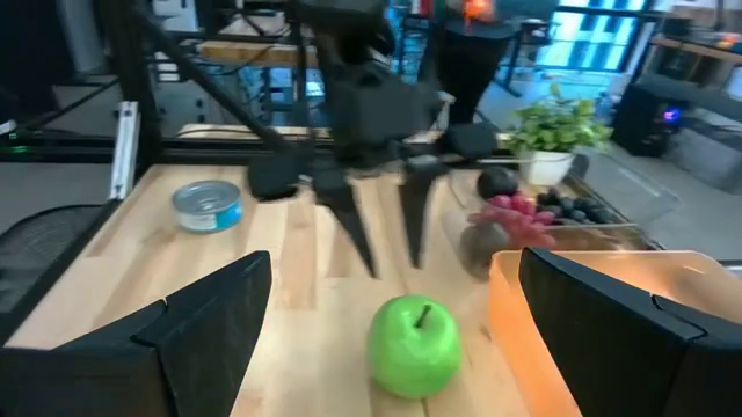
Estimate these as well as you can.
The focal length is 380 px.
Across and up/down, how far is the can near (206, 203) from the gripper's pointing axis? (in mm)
left 222 / down 113

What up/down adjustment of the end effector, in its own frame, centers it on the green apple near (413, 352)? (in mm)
down 147

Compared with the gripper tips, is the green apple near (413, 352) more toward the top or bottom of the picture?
bottom

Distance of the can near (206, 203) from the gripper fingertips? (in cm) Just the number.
44.0

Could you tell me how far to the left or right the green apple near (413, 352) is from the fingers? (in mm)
right 22

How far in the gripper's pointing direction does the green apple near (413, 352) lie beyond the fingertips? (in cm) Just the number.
13.0

